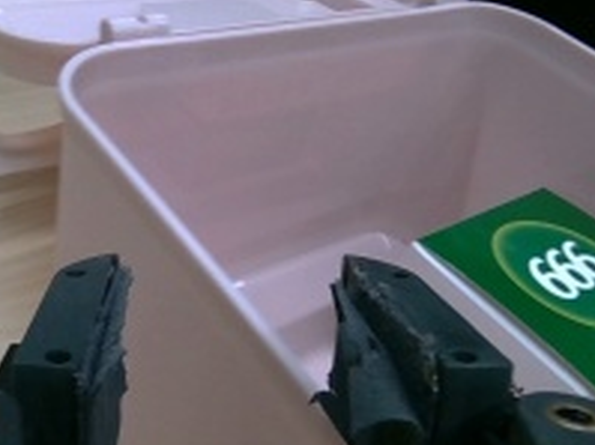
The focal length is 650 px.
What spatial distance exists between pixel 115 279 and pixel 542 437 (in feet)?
0.20

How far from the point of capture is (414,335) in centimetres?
8.5

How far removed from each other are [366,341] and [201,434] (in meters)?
0.07

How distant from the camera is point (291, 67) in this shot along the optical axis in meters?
0.24

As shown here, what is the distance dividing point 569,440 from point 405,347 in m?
0.02

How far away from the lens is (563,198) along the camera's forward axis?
11.82 inches

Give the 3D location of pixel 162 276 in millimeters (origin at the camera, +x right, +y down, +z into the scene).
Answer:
(-31, 12, 146)

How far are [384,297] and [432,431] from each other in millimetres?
22

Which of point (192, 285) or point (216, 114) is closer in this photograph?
point (192, 285)

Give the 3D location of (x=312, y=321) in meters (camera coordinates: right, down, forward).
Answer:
(0.006, 0.045, 0.302)

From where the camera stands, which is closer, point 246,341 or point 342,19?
point 246,341

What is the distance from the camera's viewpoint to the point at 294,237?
314 millimetres

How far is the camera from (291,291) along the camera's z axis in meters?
0.31

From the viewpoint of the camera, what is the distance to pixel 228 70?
216mm

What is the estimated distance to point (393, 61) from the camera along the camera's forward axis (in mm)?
275

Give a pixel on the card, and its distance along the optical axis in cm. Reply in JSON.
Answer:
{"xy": [566, 285], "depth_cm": 24.2}

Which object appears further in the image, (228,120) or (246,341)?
(228,120)

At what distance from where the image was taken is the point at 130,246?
0.505ft
